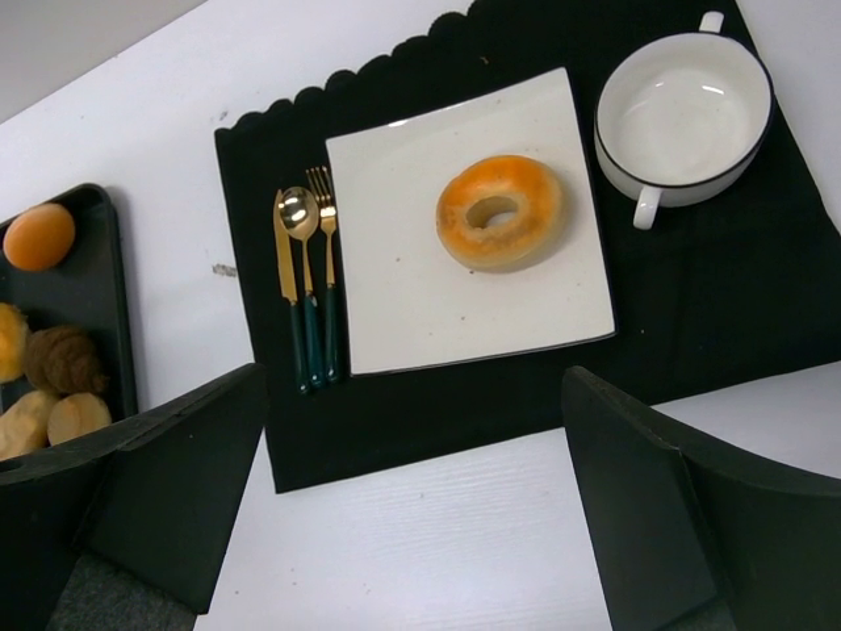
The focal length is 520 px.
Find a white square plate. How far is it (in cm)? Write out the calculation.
Position in the image: (434, 309)
Endpoints: (340, 242), (593, 202)
Size in the image = sqrt((593 - 340)^2 + (242 - 202)^2) = 256 px
Actual size ≈ 20.9 cm
Depth = focal length * actual size / size in the image = 520 * 20.9 / 256 = 42.5 cm
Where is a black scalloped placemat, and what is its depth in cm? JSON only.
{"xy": [736, 289], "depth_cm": 34.9}
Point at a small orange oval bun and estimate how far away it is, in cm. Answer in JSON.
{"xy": [40, 237], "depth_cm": 55.2}
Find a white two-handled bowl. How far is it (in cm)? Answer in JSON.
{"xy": [683, 116], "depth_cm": 36.2}
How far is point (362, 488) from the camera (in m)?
0.434
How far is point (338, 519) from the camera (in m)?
0.438
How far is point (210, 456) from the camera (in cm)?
11.5
